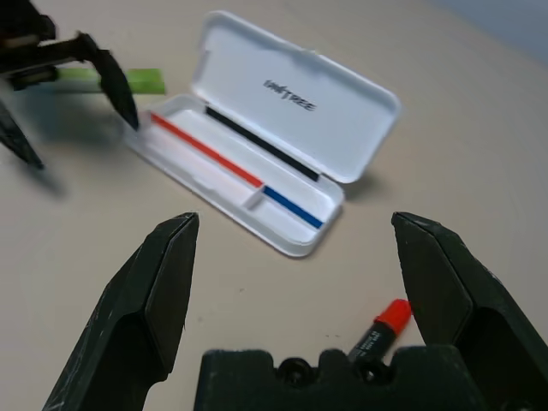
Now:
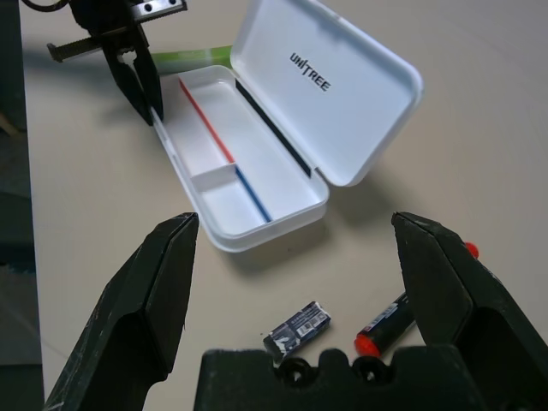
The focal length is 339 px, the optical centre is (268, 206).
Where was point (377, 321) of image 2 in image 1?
hidden
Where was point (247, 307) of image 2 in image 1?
[159, 393]
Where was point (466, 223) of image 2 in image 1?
[397, 268]
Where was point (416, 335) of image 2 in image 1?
hidden
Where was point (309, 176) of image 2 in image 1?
moved
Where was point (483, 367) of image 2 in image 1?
on the gripper
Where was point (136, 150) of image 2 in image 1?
[17, 186]
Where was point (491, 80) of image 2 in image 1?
[406, 122]
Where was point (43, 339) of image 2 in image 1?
out of view
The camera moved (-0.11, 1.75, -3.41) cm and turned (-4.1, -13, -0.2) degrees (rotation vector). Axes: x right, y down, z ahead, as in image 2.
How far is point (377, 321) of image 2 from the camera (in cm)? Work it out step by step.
In image 1: hidden, so can't triangulate
Estimated depth ≈ 21.4 cm
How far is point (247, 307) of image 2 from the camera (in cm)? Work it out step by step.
In image 1: (159, 393)
Lens distortion: small
Corrected for the turn = (159, 393) rotated by (4.1, 13, 0.2) degrees = (241, 355)
Disparity in y = 355 − 307 = 48 px
Pixels from centre = 355 − 206 = 149 px
Depth = (focal length × move down − pixels from centre × move ahead) ÷ disparity = (339 × 1.75 − 149 × (-3.41)) ÷ 48 = (593.25 − (-508.09)) ÷ 48 = 1101.34 ÷ 48 = 22.9 cm
